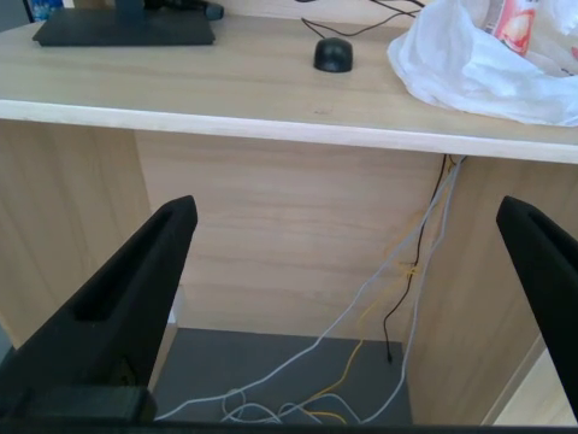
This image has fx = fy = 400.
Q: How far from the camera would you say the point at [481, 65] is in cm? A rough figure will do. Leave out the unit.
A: 33
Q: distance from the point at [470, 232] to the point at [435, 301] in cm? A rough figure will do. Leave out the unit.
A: 25
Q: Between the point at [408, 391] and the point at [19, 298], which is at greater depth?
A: point at [408, 391]
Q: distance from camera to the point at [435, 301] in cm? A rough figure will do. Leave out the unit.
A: 94
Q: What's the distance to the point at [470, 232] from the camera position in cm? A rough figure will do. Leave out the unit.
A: 77
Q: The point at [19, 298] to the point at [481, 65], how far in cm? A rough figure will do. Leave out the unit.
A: 72
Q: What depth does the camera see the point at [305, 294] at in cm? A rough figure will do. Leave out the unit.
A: 117
